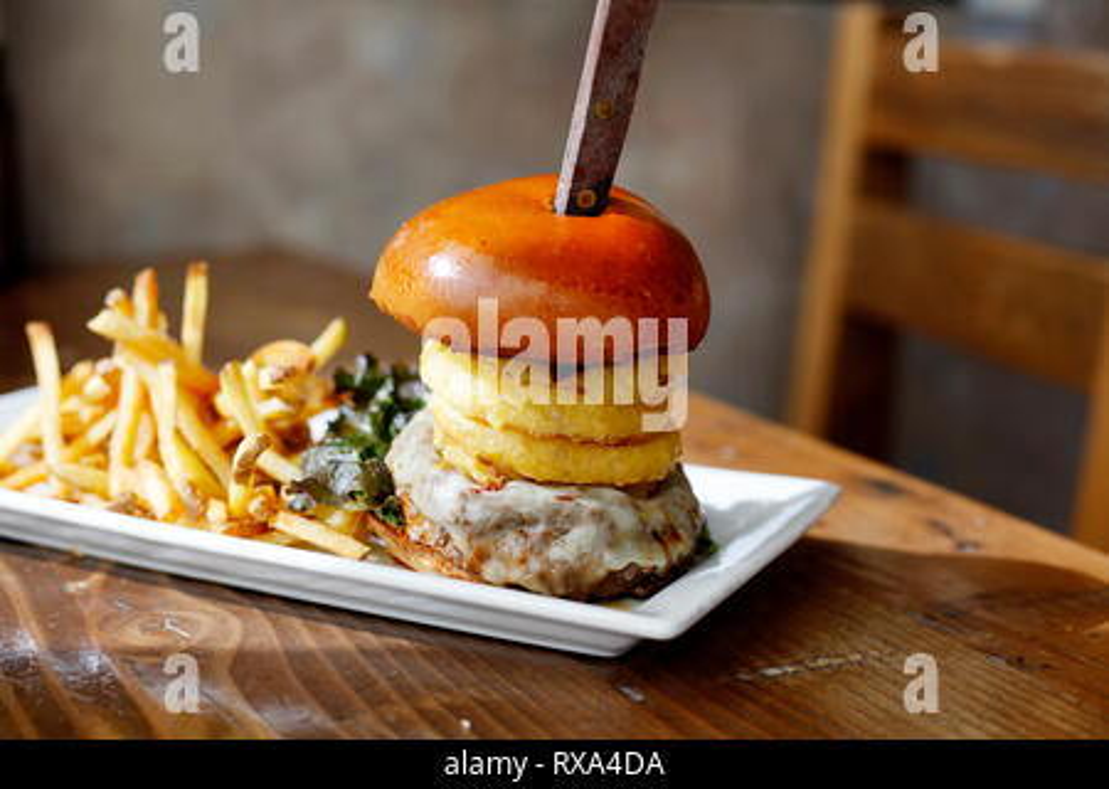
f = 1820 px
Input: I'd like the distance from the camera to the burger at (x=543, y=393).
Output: 58.1cm
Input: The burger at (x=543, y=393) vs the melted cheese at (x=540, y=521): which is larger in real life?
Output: the burger
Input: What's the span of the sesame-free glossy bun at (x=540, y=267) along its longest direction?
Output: 10.3cm
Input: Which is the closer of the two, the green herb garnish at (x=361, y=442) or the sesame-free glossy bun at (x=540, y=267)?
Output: the sesame-free glossy bun
